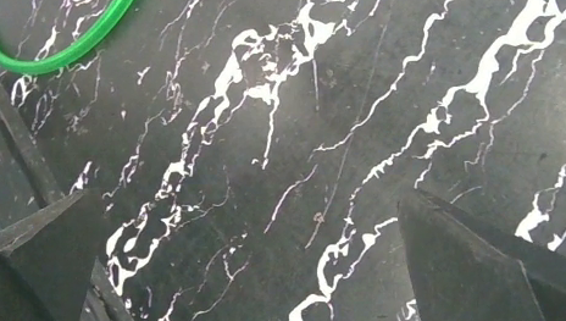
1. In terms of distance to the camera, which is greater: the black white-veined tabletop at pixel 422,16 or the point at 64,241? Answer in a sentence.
I'd go with the black white-veined tabletop at pixel 422,16.
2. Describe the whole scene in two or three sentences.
A black surface with a marble-like pattern of white veins fills most of the view. Part of a curved, bright green object shows at the top left. Dark gripper fingers reach in from the lower left and lower right.
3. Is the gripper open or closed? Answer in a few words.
It is open.
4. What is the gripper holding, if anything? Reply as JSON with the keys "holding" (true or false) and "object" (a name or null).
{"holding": false, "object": null}
